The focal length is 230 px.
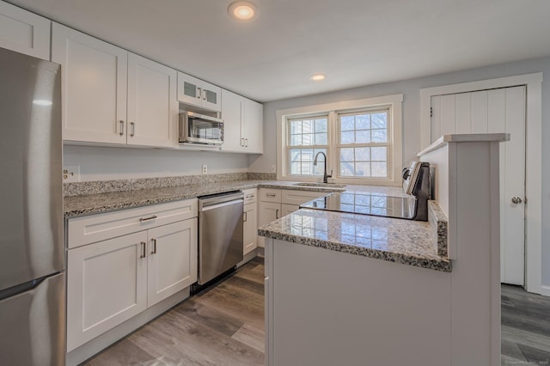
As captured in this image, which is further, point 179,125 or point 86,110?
point 179,125

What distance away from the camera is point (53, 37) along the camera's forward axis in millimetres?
1485

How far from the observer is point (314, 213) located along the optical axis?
132 cm

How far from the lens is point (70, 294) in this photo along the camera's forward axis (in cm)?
132

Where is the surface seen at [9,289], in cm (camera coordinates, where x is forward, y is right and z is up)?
(101, -115, -46)

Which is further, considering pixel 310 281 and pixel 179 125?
pixel 179 125

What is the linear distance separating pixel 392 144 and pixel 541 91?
127cm

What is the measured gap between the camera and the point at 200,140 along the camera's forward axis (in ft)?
7.95

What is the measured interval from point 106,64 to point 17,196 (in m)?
1.23

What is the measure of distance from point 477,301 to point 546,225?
2.40m

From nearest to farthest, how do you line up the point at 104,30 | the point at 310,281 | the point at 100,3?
the point at 310,281
the point at 100,3
the point at 104,30

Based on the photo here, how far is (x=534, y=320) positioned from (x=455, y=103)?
1.98 meters

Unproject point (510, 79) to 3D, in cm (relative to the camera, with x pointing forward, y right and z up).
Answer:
(220, 222, 97)

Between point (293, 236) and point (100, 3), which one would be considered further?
point (100, 3)

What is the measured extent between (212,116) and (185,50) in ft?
3.07

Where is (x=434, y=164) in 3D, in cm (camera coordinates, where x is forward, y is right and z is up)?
(123, 84, 10)

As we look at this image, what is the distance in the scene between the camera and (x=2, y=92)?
954mm

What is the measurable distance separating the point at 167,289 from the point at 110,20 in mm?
1954

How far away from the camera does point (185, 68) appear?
228 centimetres

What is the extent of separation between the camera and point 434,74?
251cm

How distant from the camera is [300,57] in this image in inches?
82.0

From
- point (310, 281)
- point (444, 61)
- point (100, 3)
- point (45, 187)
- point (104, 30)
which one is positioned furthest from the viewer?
point (444, 61)

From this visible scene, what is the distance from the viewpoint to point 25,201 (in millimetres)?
1024
